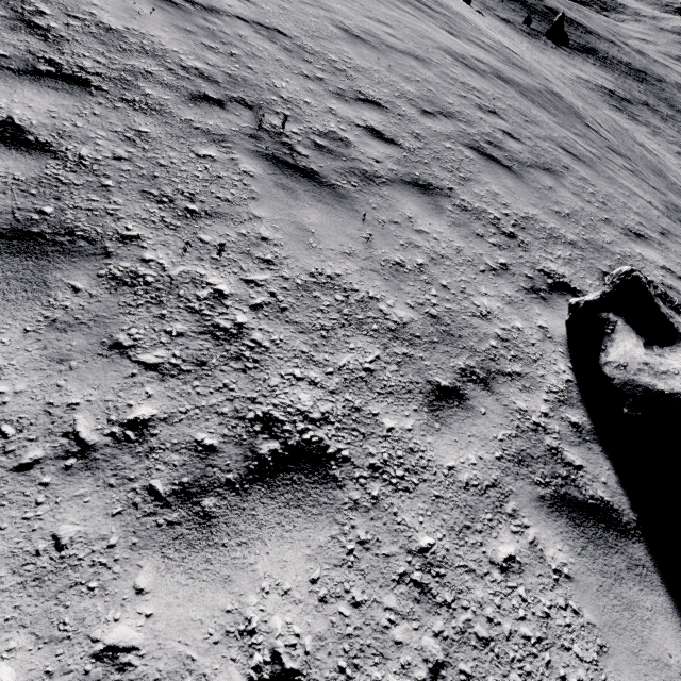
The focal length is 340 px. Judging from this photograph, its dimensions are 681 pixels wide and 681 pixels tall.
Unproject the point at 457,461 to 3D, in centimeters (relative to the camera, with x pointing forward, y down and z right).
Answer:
(239, 85, 82)

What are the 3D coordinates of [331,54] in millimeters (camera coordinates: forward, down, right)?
(6086, -5106, -162)

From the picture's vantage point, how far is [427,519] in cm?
208

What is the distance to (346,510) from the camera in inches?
76.7

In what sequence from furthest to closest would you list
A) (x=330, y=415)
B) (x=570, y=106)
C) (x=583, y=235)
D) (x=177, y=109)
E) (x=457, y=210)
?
1. (x=570, y=106)
2. (x=583, y=235)
3. (x=457, y=210)
4. (x=177, y=109)
5. (x=330, y=415)

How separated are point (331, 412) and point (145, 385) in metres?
1.13

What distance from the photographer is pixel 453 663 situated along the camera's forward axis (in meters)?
1.71

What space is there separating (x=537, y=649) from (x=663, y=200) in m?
14.5

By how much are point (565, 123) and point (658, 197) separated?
12.3 feet

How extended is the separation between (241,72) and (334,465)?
5113 mm

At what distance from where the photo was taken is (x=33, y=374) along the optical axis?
179 cm

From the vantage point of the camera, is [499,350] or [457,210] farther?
[457,210]

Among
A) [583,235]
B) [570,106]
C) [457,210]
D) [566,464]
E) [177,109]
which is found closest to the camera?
[566,464]

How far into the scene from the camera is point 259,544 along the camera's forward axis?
5.62 ft

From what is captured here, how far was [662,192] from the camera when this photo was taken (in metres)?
12.5

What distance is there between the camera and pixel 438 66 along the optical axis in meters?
8.33

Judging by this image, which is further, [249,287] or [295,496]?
[249,287]

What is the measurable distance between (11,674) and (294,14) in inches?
365

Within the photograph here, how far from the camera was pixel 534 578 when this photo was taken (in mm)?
2098

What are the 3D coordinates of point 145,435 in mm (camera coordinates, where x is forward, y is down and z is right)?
(1816, 508, -1042)

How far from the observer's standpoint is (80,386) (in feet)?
6.02

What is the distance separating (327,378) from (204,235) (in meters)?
1.54

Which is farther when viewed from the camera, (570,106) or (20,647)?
(570,106)
